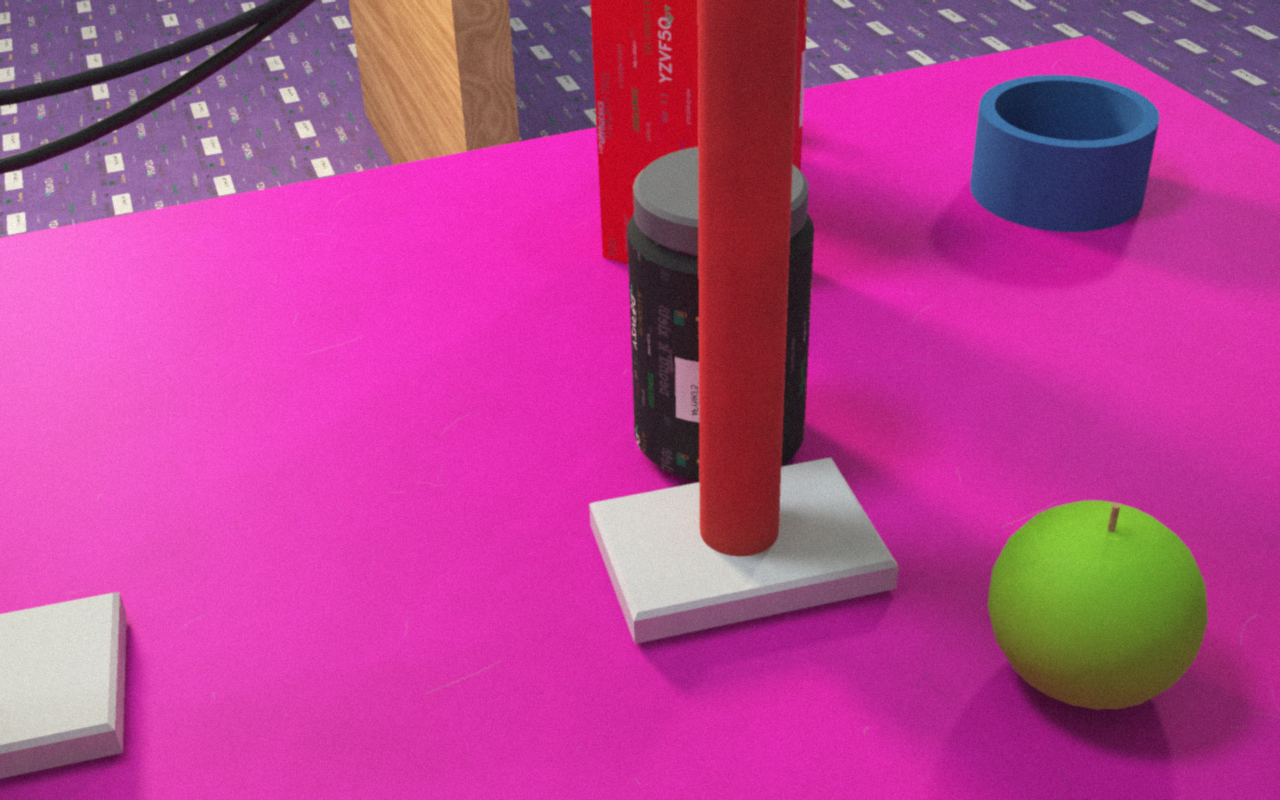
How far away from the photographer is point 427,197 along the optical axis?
81.0cm

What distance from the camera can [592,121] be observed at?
247.3 centimetres

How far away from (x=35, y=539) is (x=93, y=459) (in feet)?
0.17

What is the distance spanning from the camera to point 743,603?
1.718 ft

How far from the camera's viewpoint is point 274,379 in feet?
2.19

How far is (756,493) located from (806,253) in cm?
9.5

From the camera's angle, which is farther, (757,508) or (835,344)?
(835,344)

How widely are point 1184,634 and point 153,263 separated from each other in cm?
53.8

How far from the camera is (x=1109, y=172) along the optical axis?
74.1 cm

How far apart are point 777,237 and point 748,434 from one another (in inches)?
2.98

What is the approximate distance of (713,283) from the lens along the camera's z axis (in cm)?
47.5

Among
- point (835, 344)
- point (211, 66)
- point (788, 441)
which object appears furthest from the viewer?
point (835, 344)

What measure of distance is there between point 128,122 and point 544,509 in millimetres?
243

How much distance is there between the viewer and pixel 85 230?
2.590 ft

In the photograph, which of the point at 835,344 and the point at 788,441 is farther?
the point at 835,344

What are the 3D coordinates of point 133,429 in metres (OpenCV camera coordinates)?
(-0.221, 0.013, 0.639)

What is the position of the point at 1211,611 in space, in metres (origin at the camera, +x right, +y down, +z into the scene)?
(0.207, 0.077, 0.529)

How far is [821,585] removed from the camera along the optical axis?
52.9 centimetres

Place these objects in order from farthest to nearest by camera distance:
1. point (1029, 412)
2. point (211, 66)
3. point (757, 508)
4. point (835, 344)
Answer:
point (835, 344) → point (1029, 412) → point (757, 508) → point (211, 66)

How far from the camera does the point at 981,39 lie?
2.72m

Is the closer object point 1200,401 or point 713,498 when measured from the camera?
point 713,498

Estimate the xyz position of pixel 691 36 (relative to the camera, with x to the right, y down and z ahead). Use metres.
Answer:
(0.023, -0.163, 0.654)

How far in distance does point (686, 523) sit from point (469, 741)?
0.394 feet
